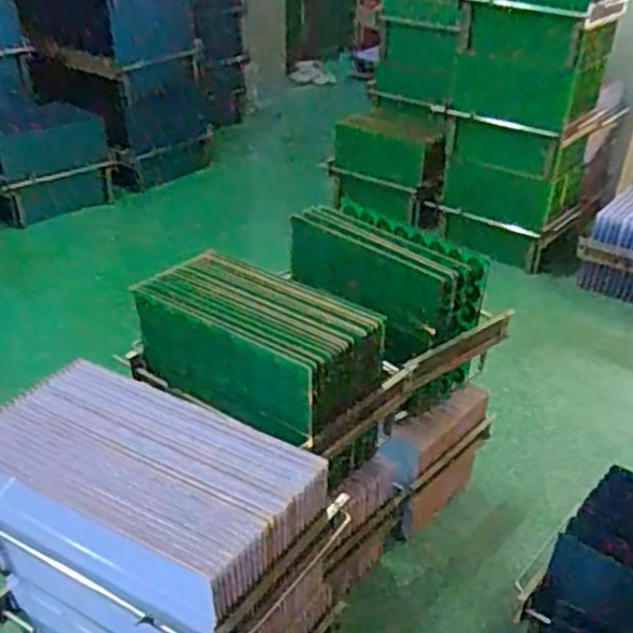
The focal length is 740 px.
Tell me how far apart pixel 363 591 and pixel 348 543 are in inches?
11.45

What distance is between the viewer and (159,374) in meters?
1.784

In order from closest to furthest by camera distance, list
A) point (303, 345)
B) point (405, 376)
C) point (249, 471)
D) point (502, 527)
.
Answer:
point (249, 471) → point (303, 345) → point (405, 376) → point (502, 527)

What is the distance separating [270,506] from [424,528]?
40.54 inches

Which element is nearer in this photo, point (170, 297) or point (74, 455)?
point (74, 455)

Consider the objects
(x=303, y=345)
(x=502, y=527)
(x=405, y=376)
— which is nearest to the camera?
(x=303, y=345)

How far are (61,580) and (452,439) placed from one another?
1057mm

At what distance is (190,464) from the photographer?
4.336ft

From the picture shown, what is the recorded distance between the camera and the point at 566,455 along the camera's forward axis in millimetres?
2480

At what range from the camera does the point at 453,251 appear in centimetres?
200.1

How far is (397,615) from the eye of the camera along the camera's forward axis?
1.860 metres

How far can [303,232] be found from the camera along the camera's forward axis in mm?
2080

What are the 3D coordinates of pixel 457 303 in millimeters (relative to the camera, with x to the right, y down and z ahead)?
(360, -19, 1936)

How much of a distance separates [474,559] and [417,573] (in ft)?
0.551

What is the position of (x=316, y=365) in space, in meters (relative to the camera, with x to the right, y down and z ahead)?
(0.000, 0.111, 1.541)

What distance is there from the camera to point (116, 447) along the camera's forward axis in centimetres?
136.3

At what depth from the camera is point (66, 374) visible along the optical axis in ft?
4.898

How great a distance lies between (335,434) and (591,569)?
67.0cm

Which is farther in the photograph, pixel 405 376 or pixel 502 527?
pixel 502 527

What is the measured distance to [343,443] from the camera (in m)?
1.649

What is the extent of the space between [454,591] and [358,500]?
44.0 cm

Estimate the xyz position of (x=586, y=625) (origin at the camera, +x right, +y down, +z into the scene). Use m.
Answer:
(0.604, 0.687, 1.539)
